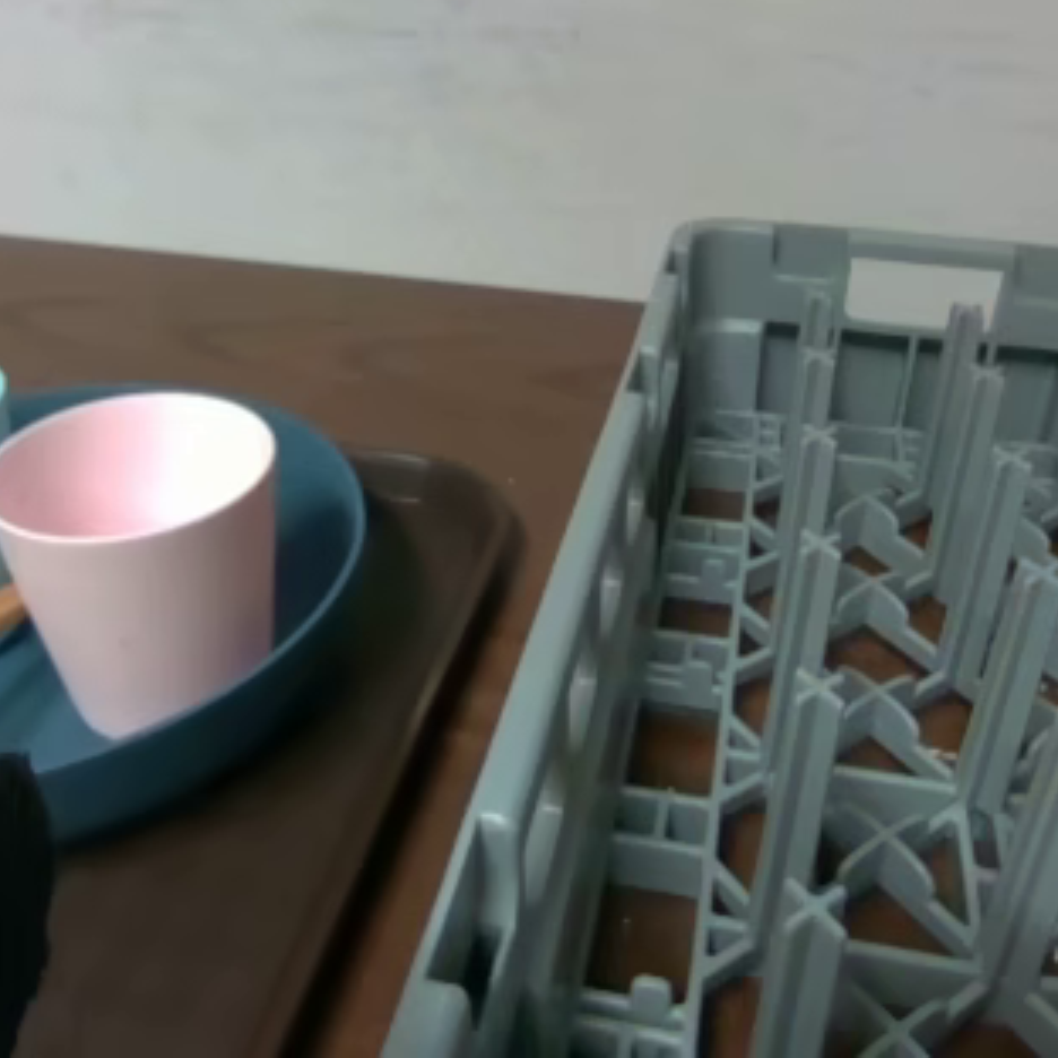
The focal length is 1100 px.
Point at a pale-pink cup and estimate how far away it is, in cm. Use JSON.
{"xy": [130, 486], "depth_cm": 32.4}
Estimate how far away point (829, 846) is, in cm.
28.7
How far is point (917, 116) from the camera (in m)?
0.548
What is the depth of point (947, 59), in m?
0.534
